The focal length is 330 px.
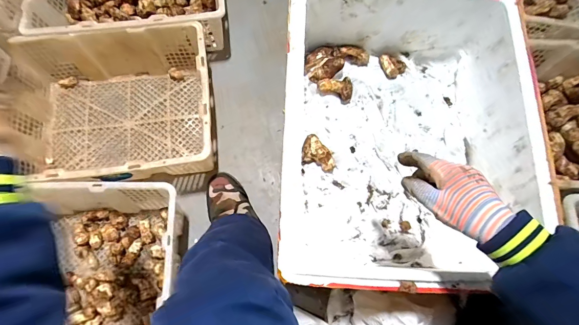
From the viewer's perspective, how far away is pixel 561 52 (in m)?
0.744

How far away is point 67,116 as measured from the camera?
2.820 feet

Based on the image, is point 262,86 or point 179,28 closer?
point 179,28

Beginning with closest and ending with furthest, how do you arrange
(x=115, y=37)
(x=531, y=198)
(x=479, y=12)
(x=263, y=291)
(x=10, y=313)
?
(x=10, y=313)
(x=263, y=291)
(x=531, y=198)
(x=479, y=12)
(x=115, y=37)

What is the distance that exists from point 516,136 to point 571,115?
32.3 cm

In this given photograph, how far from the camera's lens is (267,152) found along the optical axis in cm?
85.3

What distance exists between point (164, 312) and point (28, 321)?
6.65 inches

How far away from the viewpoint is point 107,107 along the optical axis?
87.3 cm

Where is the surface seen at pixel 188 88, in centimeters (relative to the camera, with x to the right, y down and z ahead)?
(-27.0, -20.0, 89.7)

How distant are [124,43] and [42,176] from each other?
35.0cm

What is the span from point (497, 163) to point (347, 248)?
1.062 feet

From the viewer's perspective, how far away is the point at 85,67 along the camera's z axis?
0.854 meters

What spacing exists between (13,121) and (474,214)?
0.937 m

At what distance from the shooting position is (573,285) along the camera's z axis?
1.001ft

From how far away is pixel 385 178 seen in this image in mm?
723

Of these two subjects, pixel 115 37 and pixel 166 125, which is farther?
pixel 166 125

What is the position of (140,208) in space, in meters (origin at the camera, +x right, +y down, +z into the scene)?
(-0.354, 0.110, 0.795)

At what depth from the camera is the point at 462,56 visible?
0.748 metres

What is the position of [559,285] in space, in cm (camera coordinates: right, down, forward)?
(24.9, 11.3, 30.8)

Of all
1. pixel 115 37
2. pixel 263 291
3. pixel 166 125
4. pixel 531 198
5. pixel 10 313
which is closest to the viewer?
pixel 10 313

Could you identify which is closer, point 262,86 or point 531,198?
point 531,198

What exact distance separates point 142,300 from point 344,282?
48.1 centimetres

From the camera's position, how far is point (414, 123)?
749 mm
